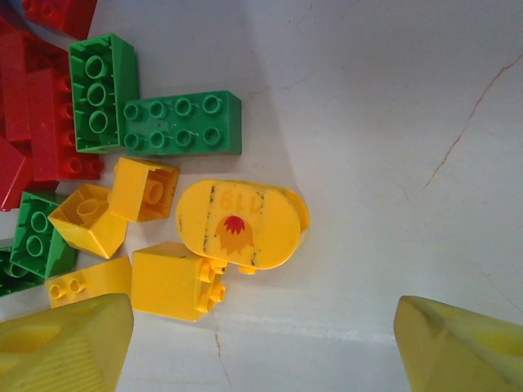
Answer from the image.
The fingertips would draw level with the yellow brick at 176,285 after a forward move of 5.4 centimeters.
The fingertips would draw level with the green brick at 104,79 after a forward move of 12.6 centimeters.
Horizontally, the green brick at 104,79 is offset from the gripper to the left.
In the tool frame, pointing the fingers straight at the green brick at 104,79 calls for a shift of 9.3 centimeters left and 5.0 centimeters up.
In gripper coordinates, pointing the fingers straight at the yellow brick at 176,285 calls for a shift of 4.3 centimeters left and 4.0 centimeters down.
